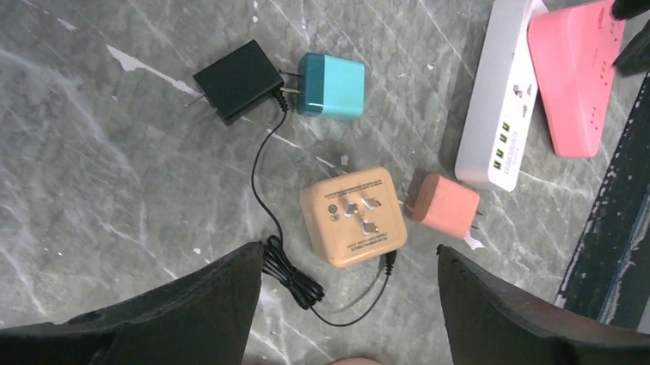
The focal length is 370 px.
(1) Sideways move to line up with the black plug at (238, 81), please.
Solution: 7.8 cm left.
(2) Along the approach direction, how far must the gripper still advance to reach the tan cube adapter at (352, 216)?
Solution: 6.5 cm.
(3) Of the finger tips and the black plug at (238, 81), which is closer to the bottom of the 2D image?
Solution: The finger tips.
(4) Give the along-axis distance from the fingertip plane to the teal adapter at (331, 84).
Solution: 15.2 cm.
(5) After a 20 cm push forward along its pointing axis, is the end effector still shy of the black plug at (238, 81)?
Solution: No.
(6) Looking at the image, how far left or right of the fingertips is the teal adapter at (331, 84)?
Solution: 1.8 cm left.
